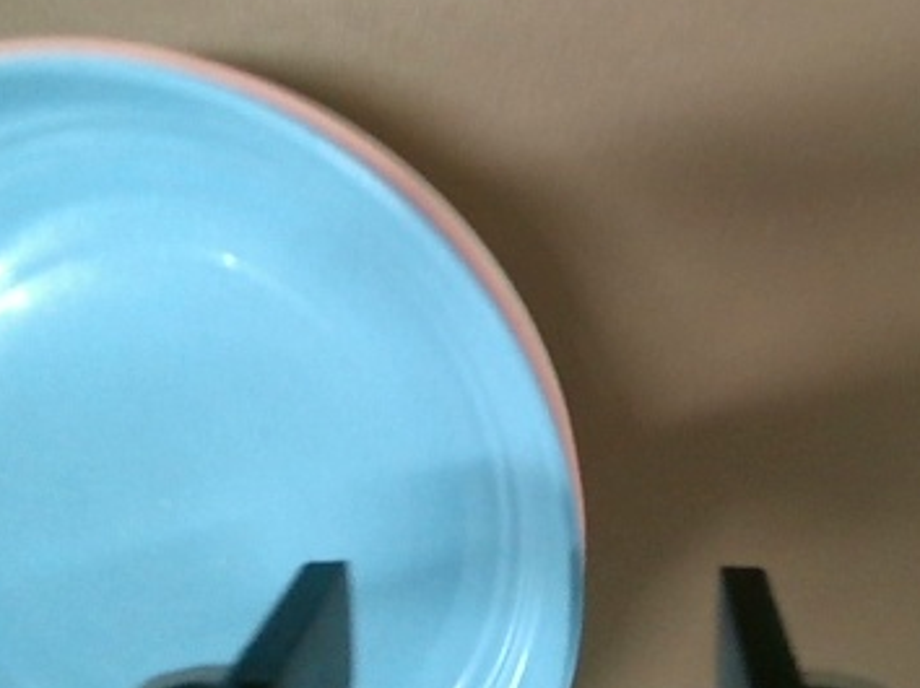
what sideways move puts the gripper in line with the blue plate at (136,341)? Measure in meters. 0.096m left
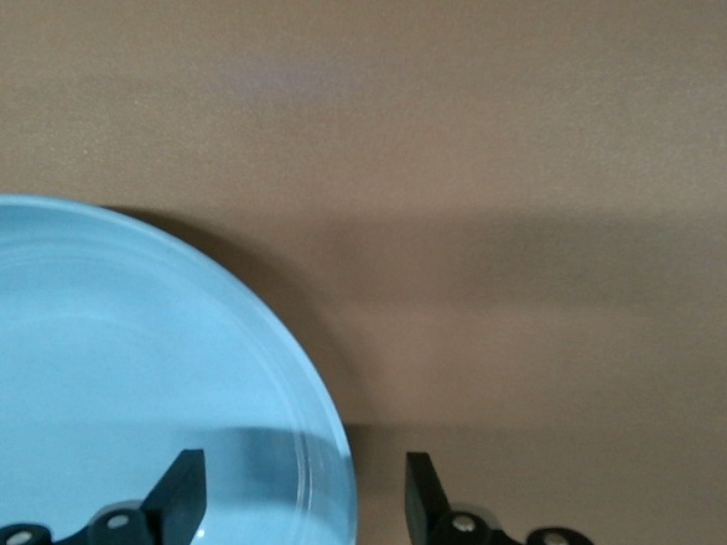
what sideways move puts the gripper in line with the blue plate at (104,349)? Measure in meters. 0.069m left
